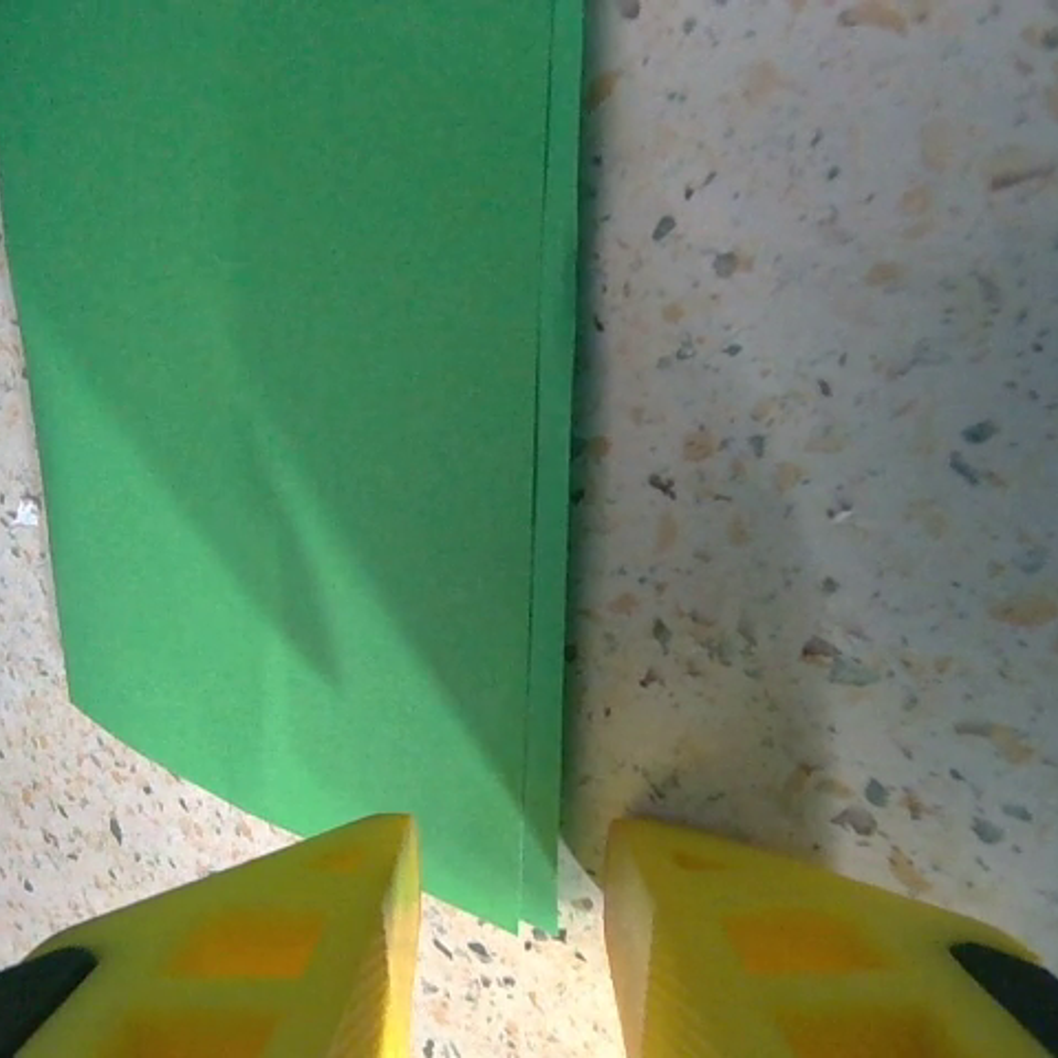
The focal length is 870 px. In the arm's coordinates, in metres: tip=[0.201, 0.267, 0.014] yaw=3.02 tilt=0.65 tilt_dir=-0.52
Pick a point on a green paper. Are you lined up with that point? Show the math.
Green paper: at (289, 214)
Where the gripper would land if lowered vertically: (533, 841)
Offset right in the picture ≈ -0.030 m
Offset up in the picture ≈ 0.069 m
Picture right, in the arm's axes = (cos(yaw), sin(yaw)) = (cos(3.02), sin(3.02)) = (-0.993, 0.121)
Picture up, in the arm's axes = (-sin(yaw), cos(yaw)) = (-0.121, -0.993)
Move = offset right × picture right + offset up × picture up = -0.030 × (-0.993, 0.121) + 0.069 × (-0.121, -0.993) = (0.021, -0.072) m
Target = tip + move = (0.201, 0.267) + (0.021, -0.072) = (0.222, 0.195) m
Length of the move = √(0.021² + (-0.072)²) = 0.075 m
Lined up (within 0.02 m)? 0.075 ≥ 0.02, so no
